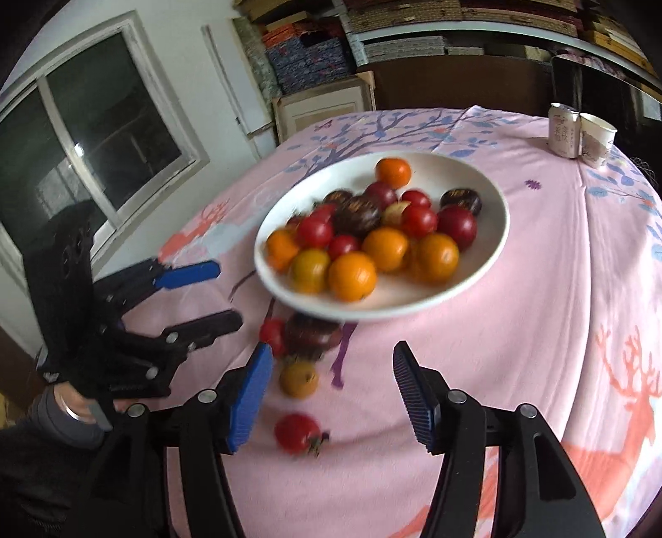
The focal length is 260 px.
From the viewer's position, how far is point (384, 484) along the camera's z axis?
4.31 inches

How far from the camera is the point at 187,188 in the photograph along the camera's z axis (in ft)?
3.781

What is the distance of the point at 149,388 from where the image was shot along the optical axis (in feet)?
0.339

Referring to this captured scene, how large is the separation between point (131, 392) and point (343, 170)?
1.110 ft

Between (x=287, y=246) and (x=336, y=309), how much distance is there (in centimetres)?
7.5

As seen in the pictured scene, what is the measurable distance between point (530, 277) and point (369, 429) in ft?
0.584

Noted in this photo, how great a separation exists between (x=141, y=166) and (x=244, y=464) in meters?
1.460

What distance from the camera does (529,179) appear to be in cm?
25.8

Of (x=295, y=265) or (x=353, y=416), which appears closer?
(x=353, y=416)

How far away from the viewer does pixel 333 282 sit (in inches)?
7.76

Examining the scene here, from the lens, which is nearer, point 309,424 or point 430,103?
point 309,424

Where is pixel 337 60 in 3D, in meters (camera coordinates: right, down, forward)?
(0.033, -1.170, 1.092)

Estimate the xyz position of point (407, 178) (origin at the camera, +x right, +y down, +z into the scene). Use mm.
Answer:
(90, -108, 284)

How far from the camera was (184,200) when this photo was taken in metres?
1.150

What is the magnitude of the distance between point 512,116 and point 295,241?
23.42 inches

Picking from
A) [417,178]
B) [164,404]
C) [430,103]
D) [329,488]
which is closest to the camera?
[329,488]

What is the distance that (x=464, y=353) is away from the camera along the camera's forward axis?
155 mm

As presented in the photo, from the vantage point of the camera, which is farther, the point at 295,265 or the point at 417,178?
the point at 417,178

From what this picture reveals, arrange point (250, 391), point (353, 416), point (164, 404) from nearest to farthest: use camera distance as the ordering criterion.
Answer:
point (250, 391) < point (353, 416) < point (164, 404)

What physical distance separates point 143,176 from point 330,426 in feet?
4.805

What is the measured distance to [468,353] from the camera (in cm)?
15.4

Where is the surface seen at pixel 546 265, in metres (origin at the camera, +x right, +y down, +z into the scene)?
(0.194, -0.006, 0.172)

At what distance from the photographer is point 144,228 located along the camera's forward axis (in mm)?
982
